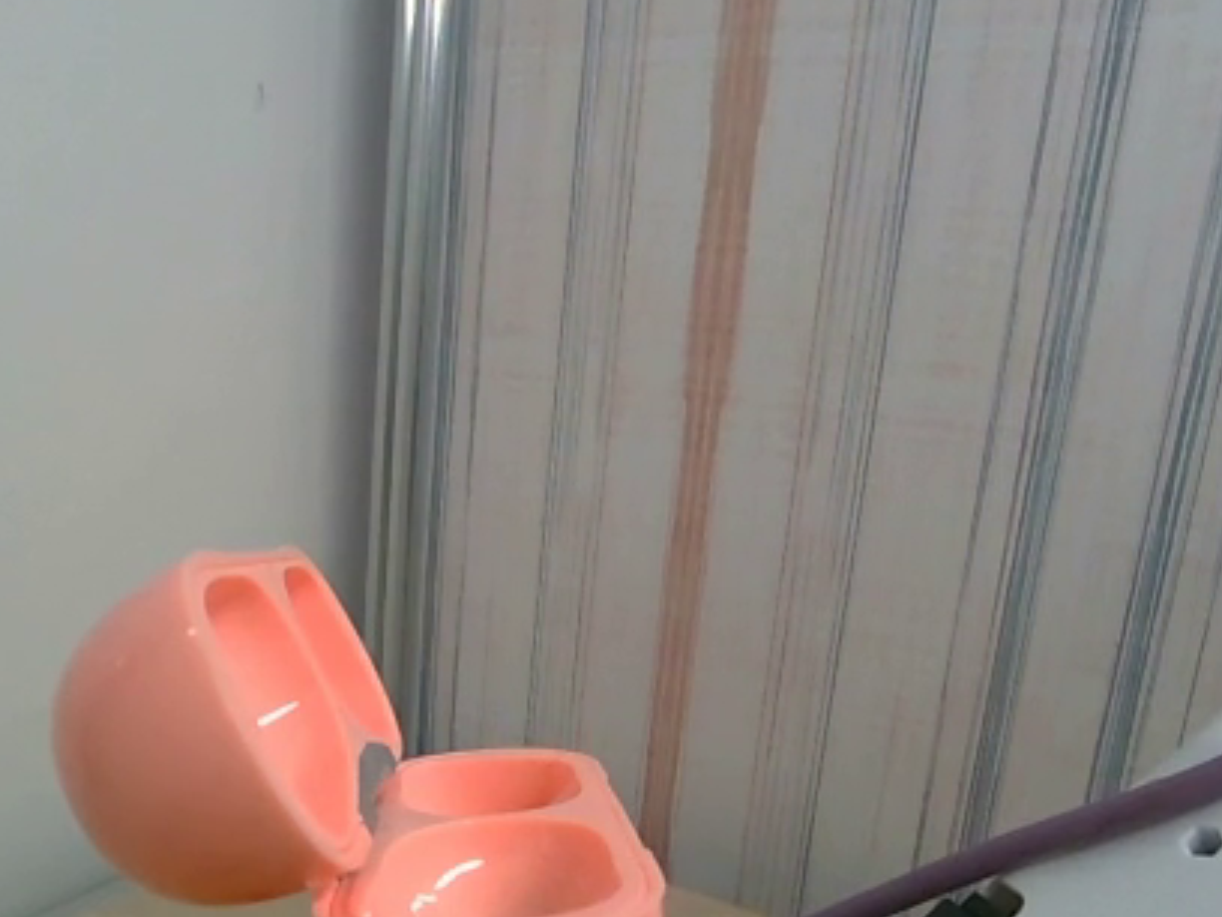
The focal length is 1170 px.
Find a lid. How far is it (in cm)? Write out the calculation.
Position in the image: (226, 726)
Edges: (147, 586), (299, 889)
Apparent size = sqrt((299 - 147)^2 + (889 - 586)^2) = 339 px
Actual size ≈ 2.0 cm
Depth = focal length * actual size / apparent size = 1170 * 2.0 / 339 = 6.9 cm
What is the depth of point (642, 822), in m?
0.910
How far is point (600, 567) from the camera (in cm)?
89.7
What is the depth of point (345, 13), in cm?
89.6
